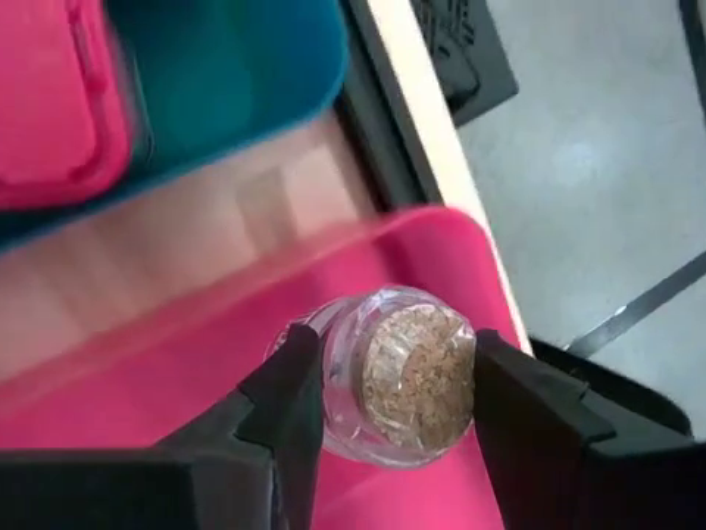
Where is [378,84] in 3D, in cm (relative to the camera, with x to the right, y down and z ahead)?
(0.9, -6.4, 17.0)

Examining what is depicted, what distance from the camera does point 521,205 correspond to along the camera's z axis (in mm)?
1185

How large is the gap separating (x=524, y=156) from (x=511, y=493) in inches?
46.76

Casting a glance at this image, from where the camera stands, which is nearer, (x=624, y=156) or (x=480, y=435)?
(x=480, y=435)

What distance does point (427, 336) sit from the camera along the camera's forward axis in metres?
0.096

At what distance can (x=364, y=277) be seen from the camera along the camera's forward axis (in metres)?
0.181

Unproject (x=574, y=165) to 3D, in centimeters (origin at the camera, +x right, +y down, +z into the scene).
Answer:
(56.4, -25.3, 121.9)

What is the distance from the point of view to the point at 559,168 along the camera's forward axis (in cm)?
120.7

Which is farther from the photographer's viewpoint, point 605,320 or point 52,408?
point 605,320

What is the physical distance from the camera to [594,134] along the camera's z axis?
1.227 m

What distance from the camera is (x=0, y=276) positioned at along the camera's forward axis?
0.482 feet

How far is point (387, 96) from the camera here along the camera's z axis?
0.557ft

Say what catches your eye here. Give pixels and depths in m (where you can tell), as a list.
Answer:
- pink tray (168, 398): 0.169 m
- clear shaker (399, 374)

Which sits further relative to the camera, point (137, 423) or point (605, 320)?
point (605, 320)

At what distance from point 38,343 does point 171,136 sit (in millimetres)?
80

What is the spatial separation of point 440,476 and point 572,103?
121.0cm

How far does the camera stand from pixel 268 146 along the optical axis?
0.555 ft
